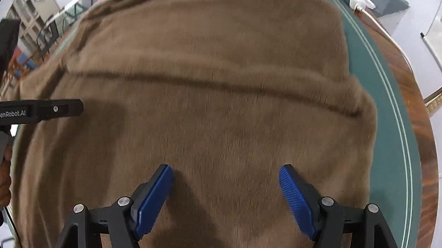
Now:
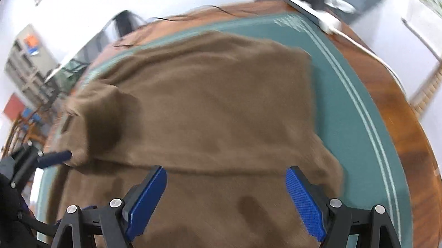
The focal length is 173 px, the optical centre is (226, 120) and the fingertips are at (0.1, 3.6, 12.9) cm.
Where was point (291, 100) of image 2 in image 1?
[326, 39]
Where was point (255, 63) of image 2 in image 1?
[288, 0]
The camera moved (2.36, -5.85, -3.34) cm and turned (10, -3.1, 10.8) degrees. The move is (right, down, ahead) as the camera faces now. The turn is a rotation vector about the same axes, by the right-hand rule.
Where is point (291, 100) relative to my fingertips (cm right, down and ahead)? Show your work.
Same point in image 1: (326, 39)
Lens distortion: too large to triangulate
Estimated depth ≈ 19.2 cm
Right of the camera ≈ 7.7 cm
Down from the camera ≈ -2.4 cm
From the fingertips = (right, down, depth) - fingertips = (7.7, -2.4, 19.2) - (0.1, 3.6, 12.9) = (7.6, -6.0, 6.3) cm
If I closed now, would that point be between the fingertips? no
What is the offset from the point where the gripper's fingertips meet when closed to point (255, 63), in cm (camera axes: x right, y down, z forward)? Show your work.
Same point in image 1: (288, 0)
Lens distortion: too large to triangulate
Estimated depth ≈ 22.6 cm
Right of the camera ≈ 4.0 cm
Down from the camera ≈ -7.9 cm
From the fingertips = (right, down, depth) - fingertips = (4.0, -7.9, 22.6) - (0.1, 3.6, 12.9) = (3.9, -11.5, 9.7) cm
If I closed now, would that point be between the fingertips? no
